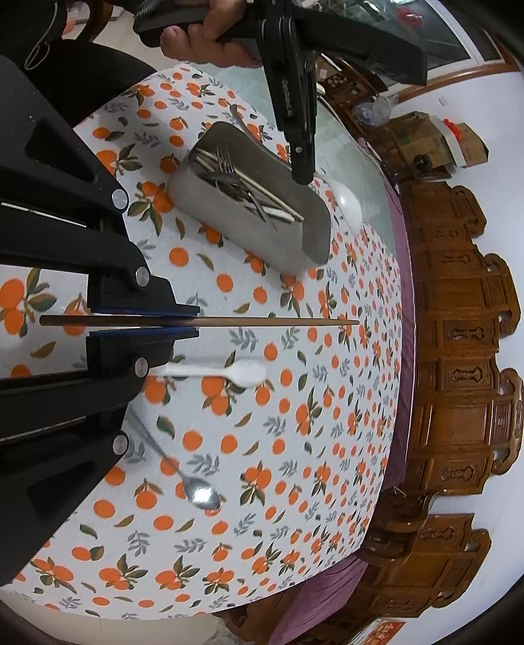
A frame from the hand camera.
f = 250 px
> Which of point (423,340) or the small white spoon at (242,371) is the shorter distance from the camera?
small white spoon at (242,371)
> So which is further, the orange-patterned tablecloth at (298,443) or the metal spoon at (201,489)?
orange-patterned tablecloth
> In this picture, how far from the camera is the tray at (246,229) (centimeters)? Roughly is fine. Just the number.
25
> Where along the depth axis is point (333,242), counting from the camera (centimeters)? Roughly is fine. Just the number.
42
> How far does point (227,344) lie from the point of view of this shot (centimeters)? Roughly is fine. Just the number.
25
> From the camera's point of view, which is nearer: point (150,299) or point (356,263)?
point (150,299)
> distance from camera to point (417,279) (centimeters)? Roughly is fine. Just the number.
122
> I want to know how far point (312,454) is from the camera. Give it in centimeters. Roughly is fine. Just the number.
31
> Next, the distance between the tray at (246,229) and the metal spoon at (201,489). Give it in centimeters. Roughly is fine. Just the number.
26
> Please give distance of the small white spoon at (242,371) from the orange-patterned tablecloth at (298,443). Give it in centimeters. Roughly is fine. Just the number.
14
